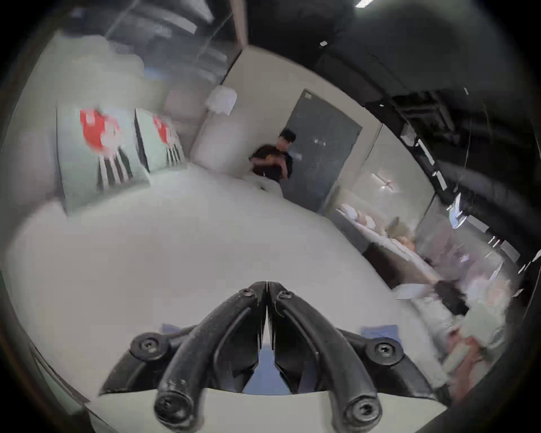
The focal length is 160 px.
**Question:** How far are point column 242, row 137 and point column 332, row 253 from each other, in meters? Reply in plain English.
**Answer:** Straight-line distance, point column 242, row 137 to point column 332, row 253: 2.50 meters.

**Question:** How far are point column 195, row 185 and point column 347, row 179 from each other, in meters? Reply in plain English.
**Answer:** Straight-line distance, point column 195, row 185 to point column 347, row 179: 3.19 meters.

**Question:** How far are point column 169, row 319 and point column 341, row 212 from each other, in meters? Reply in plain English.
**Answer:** Straight-line distance, point column 169, row 319 to point column 341, row 212: 3.17 meters.

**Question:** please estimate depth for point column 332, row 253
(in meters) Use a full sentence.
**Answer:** Looking through the camera, point column 332, row 253 is about 0.84 meters away.

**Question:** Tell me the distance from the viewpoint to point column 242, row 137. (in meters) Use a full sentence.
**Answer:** Measured from the camera, point column 242, row 137 is 2.57 meters away.

